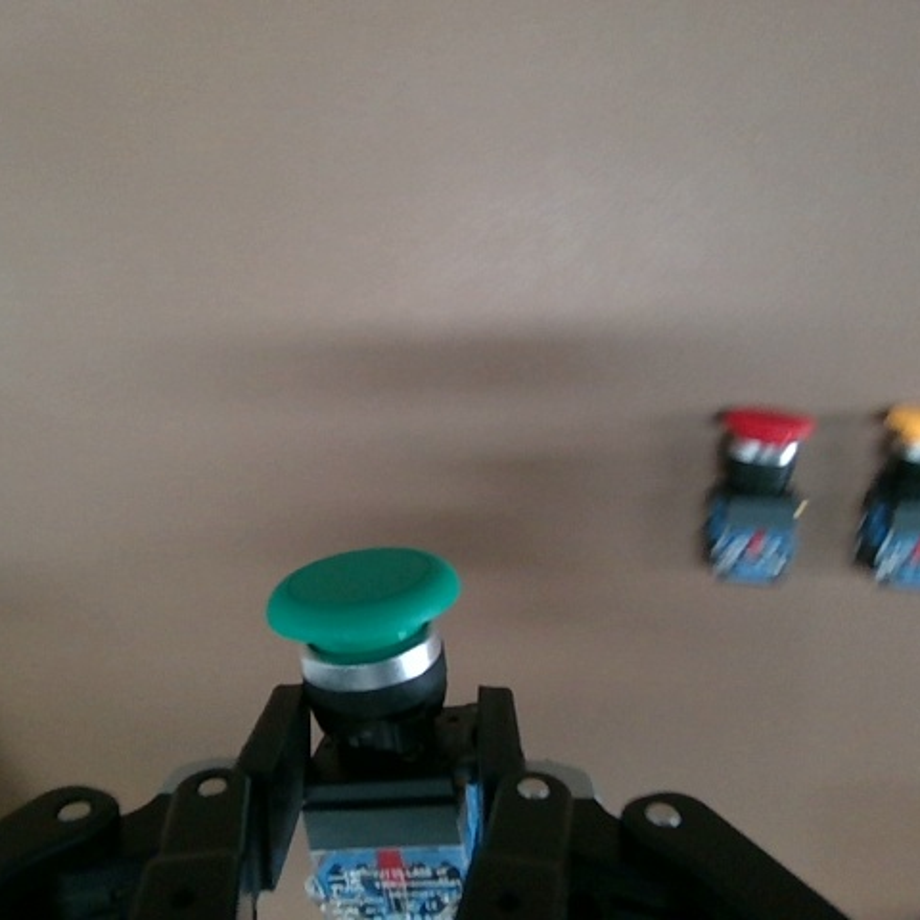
**Question:** If a hand at the photo's centre retreats from the red-capped button near (771, 426), does it go left or right?
**Answer:** left

**Question:** To make the green button near (361, 602) bump the red-capped button near (771, 426) by a sideways shove, should the shove go leftward or rightward, as the camera sees it?
**Answer:** rightward

**Question:** If the two were slid sideways, each keeping its distance from the camera, until they overlapped in the picture, which of the green button near (361, 602) or the red-capped button near (771, 426) would be on top?
**Answer:** the green button

